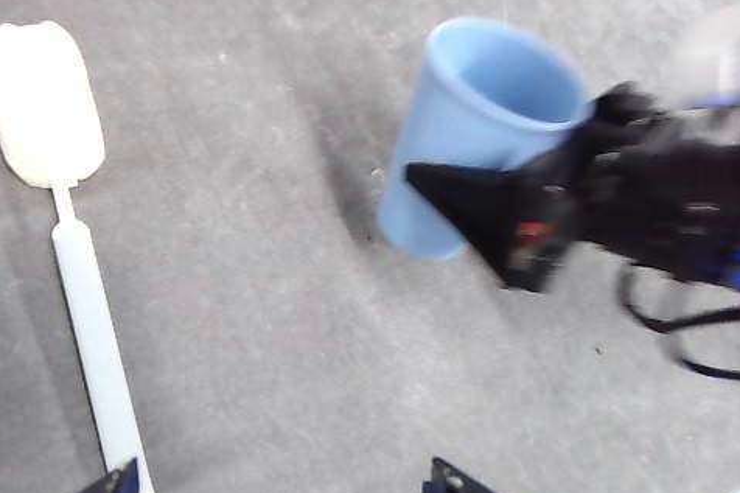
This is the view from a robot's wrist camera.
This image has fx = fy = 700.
After mirroring the image horizontally, which of the two has the larger x coordinate, the cup near (x=460, y=115) or the handle near (x=122, y=445)?
1) the handle
2) the cup
Answer: 1) the handle
To swap the handle near (x=122, y=445) and the cup near (x=460, y=115), which way should someone at the camera slide the cup near (x=460, y=115), right or left?
1) left
2) right
Answer: 1) left
